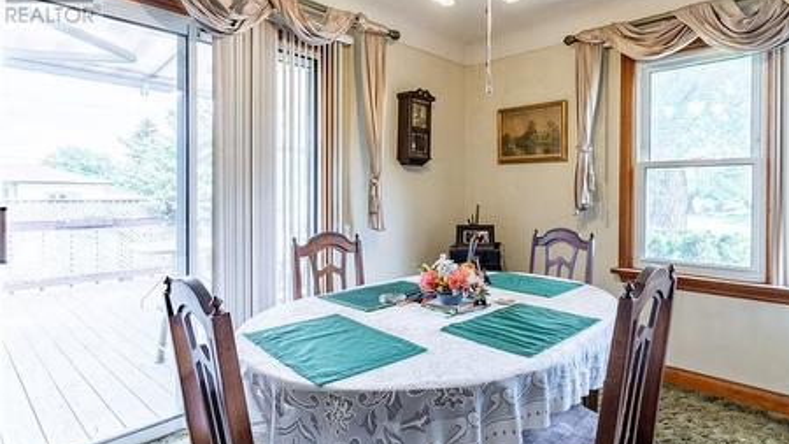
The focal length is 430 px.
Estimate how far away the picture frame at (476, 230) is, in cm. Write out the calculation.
Edge pixels: (455, 234), (495, 233)
Physical span ≈ 32.1 cm
Apparent span = √((495 − 455)² + (234 − 233)²) = 40 px
Distance from the camera = focal length × physical span ÷ apparent span = 430 × 32.1 ÷ 40 = 345.1 cm
